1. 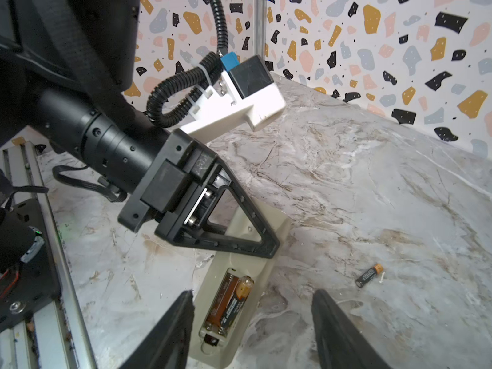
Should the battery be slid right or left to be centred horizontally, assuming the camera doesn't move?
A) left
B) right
A)
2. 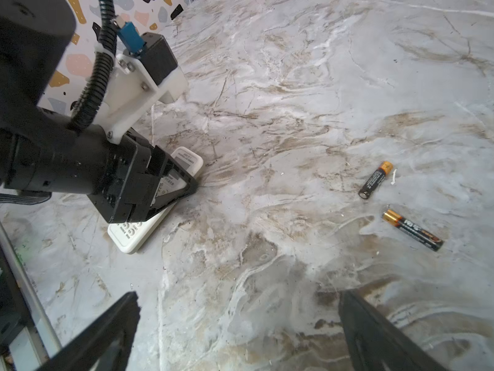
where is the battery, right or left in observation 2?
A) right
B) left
A)
